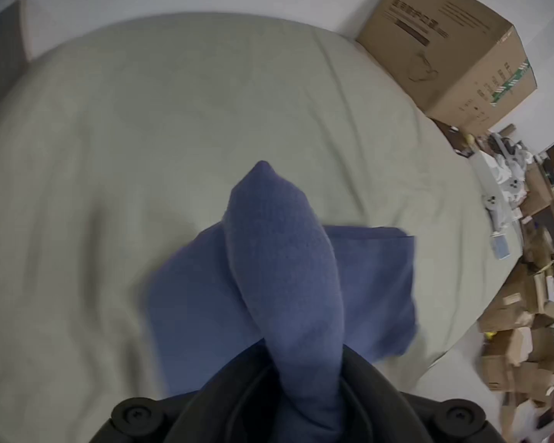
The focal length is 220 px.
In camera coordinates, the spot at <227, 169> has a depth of 26.6 cm.
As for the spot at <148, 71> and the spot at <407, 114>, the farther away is the spot at <407, 114>.
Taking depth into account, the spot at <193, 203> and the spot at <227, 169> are 6.2 cm apart.
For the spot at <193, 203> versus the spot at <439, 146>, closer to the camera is the spot at <193, 203>.
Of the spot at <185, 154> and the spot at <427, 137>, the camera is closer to the spot at <185, 154>.
